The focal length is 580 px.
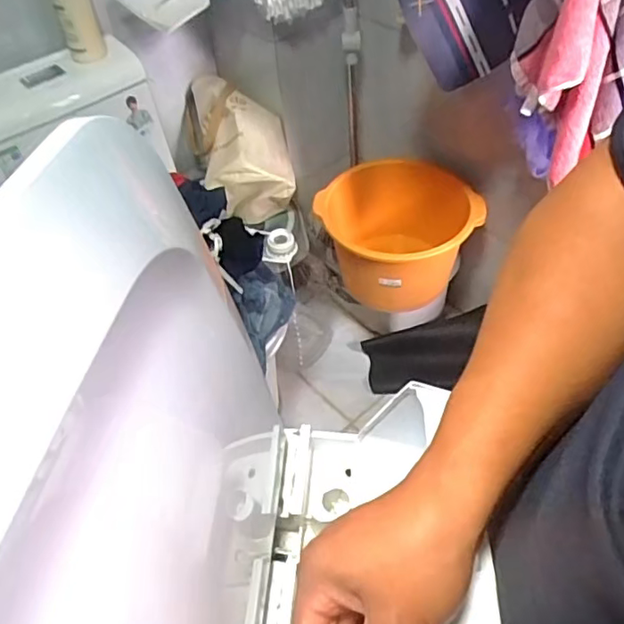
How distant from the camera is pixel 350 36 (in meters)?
1.159

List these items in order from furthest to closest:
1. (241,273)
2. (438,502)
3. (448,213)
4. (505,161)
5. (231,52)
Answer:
(448,213)
(505,161)
(231,52)
(241,273)
(438,502)

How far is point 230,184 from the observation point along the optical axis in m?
1.246

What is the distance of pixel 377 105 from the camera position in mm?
1348

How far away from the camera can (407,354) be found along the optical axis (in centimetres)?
150.5

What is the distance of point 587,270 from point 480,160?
1024mm

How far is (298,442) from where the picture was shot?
20.17 inches

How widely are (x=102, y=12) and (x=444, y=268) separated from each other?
2.630 feet

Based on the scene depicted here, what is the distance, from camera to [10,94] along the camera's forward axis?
0.922 metres

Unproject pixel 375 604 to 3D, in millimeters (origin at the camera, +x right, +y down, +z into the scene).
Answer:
(31, 143, 284)

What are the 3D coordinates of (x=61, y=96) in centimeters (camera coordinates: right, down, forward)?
(-41.0, -35.3, 95.2)

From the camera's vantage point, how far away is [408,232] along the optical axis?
1458 mm

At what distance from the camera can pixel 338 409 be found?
1484 millimetres

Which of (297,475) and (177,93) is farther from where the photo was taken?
(177,93)

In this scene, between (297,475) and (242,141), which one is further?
(242,141)

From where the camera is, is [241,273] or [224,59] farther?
[224,59]

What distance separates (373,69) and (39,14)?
0.656 meters

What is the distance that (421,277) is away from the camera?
1.245 m

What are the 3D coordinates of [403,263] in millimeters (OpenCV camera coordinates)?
(189, -101, 1204)

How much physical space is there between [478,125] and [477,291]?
48.6cm

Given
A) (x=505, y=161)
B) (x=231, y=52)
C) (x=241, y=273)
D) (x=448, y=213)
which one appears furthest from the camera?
(x=448, y=213)

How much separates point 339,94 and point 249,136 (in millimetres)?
229

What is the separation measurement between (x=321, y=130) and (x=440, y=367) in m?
0.650
